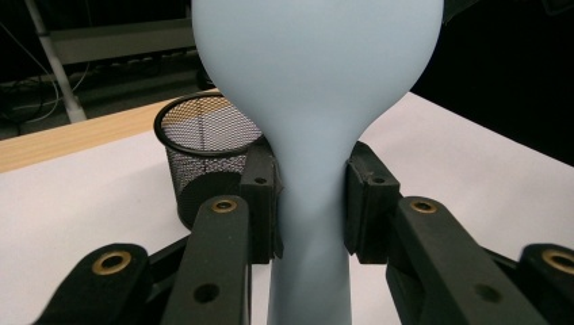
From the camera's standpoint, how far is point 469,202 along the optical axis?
328mm

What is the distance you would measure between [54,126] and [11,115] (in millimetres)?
227

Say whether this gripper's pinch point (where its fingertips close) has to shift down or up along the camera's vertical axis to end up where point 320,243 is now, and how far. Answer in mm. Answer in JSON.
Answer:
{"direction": "down", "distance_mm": 18}

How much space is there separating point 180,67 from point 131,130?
1.737 metres

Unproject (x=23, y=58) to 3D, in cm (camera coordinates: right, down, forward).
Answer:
(-128.7, -50.7, 142.7)

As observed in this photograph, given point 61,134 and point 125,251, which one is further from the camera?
point 61,134

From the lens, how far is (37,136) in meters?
0.373

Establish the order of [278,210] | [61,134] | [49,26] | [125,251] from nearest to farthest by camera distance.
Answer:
[125,251], [278,210], [61,134], [49,26]

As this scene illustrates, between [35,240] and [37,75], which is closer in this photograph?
[35,240]

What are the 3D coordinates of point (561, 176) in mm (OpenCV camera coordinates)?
(360, 18, 383)

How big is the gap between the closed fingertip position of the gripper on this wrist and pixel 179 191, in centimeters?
15.7

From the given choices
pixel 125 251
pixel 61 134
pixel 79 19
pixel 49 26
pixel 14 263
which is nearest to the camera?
pixel 125 251

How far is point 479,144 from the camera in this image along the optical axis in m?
0.425

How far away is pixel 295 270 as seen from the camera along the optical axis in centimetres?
9.1

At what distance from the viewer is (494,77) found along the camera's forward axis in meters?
0.603

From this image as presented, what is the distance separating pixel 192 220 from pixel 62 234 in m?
0.110

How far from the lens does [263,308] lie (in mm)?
218

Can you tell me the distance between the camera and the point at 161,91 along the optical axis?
1.684m

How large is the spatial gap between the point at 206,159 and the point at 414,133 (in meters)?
0.336

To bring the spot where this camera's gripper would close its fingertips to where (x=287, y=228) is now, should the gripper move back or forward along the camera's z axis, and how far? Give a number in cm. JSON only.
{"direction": "back", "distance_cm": 1.9}

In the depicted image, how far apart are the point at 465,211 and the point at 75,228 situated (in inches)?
15.02

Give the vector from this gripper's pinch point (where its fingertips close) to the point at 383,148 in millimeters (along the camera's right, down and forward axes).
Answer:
(120, -27, 278)

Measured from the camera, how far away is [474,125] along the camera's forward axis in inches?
18.34

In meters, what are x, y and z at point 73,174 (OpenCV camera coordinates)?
(-0.221, 0.012, 0.302)

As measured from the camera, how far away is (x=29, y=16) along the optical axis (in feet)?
4.313

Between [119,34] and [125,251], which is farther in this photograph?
[119,34]

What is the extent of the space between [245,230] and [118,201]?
0.874 ft
